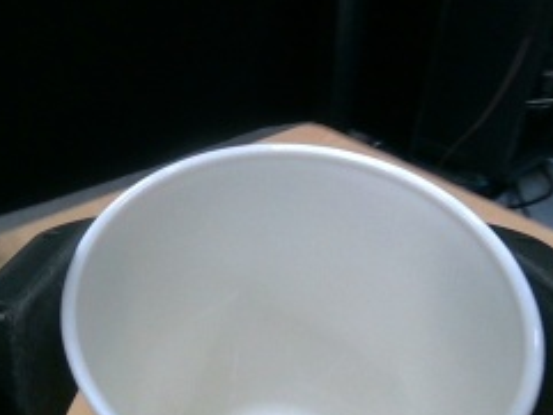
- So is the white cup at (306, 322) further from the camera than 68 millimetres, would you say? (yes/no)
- Yes
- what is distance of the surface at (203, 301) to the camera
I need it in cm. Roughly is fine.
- Its depth is about 12 centimetres.
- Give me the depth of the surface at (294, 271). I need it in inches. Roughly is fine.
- Roughly 5 inches from the viewpoint.
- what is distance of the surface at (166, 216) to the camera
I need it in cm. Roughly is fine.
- Around 10 centimetres.
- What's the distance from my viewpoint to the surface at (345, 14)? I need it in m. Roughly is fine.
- The depth is 1.41 metres.
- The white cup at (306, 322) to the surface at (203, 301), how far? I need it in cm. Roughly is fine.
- 3 centimetres or so.
